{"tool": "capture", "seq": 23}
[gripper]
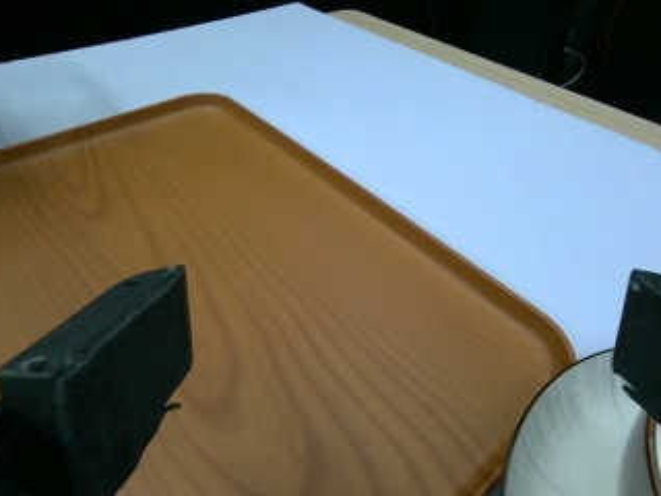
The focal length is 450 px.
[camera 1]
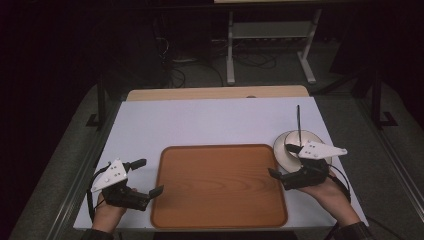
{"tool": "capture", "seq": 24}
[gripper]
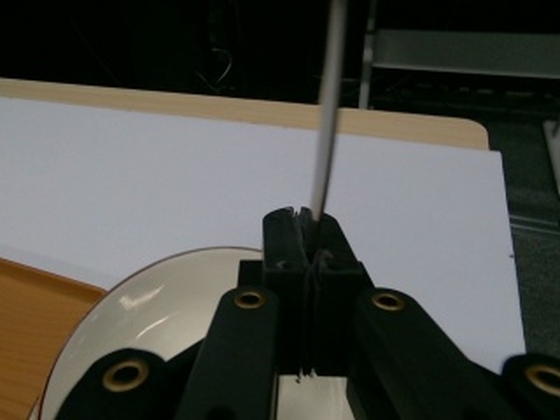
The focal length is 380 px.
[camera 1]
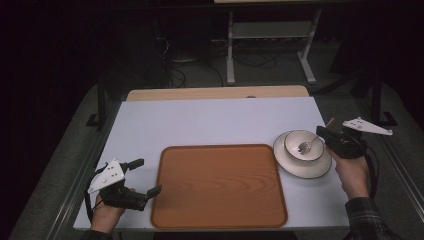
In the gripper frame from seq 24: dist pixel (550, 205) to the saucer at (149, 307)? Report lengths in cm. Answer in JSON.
{"result_cm": 152.0}

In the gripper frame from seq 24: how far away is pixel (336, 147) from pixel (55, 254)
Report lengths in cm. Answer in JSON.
{"result_cm": 25.9}

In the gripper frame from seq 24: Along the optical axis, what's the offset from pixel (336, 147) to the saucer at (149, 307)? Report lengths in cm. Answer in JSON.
{"result_cm": -19.9}

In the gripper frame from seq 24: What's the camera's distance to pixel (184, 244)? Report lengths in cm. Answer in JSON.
{"result_cm": 28.2}

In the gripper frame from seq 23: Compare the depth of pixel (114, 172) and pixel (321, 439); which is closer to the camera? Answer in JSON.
{"result": "pixel (321, 439)"}

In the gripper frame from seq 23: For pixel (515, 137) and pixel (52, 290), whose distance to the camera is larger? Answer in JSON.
{"result": "pixel (515, 137)"}

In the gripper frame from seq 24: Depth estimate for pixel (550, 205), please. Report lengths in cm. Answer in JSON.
{"result_cm": 133.5}

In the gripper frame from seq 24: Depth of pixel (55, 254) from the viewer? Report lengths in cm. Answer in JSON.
{"result_cm": 28.1}

